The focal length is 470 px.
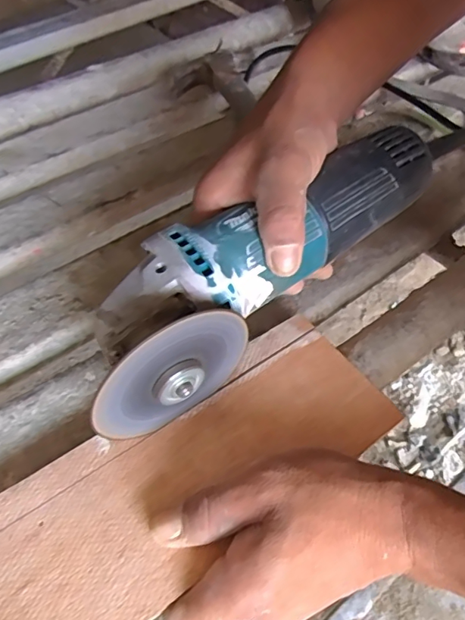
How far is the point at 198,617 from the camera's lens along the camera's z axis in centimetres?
22.1

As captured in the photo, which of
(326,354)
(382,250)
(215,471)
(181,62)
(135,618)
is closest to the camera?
(135,618)

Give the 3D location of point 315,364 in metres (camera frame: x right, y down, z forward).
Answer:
(0.055, 0.036, 0.314)

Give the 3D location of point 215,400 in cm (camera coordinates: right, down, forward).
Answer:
(-1.1, 5.7, 29.8)

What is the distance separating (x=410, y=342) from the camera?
0.336 metres

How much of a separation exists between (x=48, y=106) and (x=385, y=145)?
0.425 m

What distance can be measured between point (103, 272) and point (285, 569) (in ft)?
0.863

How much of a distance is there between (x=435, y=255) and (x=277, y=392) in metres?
0.227

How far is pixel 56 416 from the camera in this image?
12.18 inches

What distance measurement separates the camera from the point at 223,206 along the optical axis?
0.295m

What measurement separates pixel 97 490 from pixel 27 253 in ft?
0.768

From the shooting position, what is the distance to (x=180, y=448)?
27.9cm

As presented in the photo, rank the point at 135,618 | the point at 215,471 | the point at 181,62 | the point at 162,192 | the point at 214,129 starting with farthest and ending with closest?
the point at 181,62
the point at 214,129
the point at 162,192
the point at 215,471
the point at 135,618

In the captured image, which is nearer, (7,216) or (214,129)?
(7,216)

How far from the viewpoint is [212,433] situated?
11.21 inches

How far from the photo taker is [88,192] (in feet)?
1.479

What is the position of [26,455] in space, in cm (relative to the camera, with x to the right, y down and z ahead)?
(-12.7, 8.9, 29.2)

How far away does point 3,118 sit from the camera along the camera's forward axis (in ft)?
1.766

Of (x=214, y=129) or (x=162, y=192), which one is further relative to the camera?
(x=214, y=129)

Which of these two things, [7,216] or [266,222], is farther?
[7,216]

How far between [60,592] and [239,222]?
0.700 ft

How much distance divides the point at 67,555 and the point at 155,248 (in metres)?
0.167

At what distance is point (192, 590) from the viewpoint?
0.756ft
